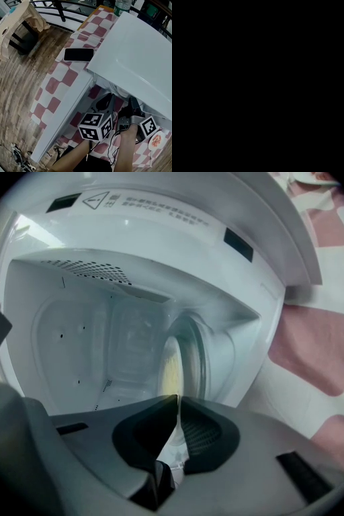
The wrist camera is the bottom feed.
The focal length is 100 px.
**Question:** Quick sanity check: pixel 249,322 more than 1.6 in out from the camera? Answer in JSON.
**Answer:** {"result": true}

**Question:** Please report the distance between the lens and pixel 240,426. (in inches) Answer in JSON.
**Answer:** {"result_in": 1.7}

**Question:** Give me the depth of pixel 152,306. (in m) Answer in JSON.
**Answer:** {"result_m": 0.272}

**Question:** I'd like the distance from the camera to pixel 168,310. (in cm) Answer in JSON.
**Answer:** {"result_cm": 27.8}

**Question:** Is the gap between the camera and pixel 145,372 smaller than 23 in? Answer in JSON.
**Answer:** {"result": true}

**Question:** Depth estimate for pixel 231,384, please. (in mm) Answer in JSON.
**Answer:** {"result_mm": 71}

